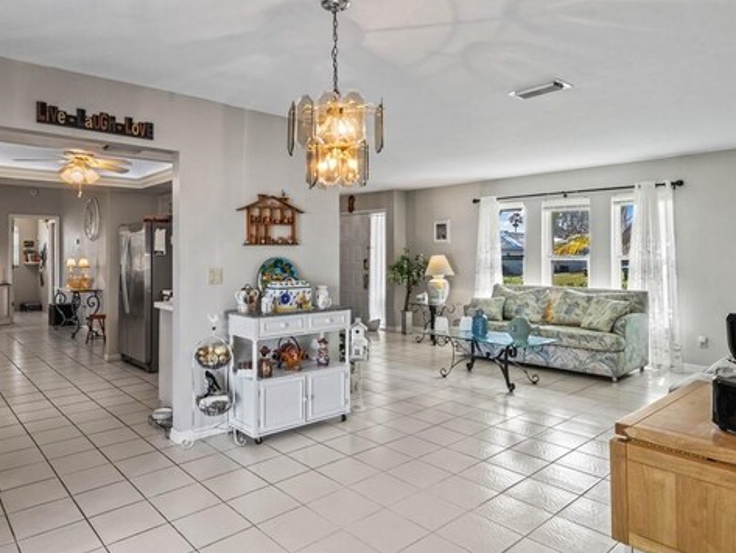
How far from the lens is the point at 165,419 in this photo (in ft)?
12.7

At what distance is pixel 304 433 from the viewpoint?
3855 millimetres

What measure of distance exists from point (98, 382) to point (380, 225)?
17.8 ft

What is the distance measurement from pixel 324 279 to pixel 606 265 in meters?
4.14

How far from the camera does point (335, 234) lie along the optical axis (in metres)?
4.55

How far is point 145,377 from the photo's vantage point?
18.0 feet

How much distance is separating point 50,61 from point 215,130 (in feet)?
3.84

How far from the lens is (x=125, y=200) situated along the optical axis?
654 centimetres

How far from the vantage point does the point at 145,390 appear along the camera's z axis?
16.4 feet

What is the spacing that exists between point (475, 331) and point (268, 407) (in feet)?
8.78

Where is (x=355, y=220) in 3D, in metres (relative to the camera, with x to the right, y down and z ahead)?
(-0.25, -1.05, 9.43)

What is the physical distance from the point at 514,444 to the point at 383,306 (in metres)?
5.48

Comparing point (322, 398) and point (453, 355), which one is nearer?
point (322, 398)

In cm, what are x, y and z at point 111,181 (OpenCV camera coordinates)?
(-331, -122, 622)

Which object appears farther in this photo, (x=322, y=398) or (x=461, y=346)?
(x=461, y=346)

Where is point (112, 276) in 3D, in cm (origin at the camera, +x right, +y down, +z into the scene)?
(-333, 0, 631)

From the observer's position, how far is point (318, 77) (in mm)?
3290

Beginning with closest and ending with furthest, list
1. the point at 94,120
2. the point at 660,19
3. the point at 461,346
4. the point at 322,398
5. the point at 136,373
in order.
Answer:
the point at 660,19
the point at 94,120
the point at 322,398
the point at 136,373
the point at 461,346

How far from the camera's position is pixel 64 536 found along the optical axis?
2357 mm

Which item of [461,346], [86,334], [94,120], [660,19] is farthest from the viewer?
[86,334]

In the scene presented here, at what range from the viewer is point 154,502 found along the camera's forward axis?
8.92 feet

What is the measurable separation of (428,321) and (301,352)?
15.2 feet

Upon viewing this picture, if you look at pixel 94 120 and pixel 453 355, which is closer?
pixel 94 120
